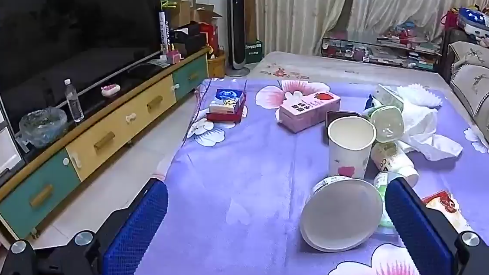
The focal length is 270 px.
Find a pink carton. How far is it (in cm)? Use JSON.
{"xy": [297, 115], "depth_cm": 48.2}
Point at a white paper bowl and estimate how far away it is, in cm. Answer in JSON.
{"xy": [340, 215], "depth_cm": 27.9}
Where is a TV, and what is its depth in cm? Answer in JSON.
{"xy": [80, 19], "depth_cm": 128.0}
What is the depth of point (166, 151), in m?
1.582
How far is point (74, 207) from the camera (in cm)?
109.1
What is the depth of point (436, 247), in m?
0.063
